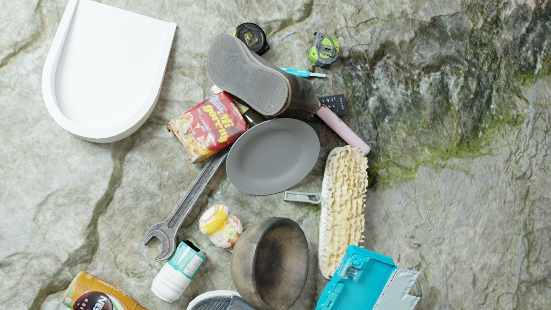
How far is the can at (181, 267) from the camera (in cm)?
69.2
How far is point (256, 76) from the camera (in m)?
0.67
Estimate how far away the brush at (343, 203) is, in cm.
77.6
